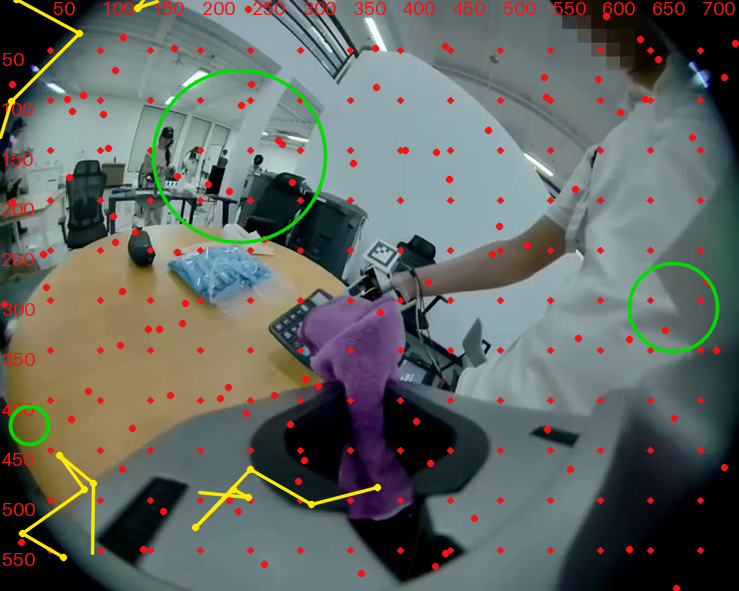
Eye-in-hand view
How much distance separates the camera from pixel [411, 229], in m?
1.92 m
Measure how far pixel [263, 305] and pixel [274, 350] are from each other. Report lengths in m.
0.14 m
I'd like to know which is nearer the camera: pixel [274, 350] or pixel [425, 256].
Pixel [274, 350]
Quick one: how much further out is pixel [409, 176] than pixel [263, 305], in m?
1.37 m
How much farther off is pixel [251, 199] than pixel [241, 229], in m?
1.03 m
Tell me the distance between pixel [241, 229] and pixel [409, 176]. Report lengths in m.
1.93 m
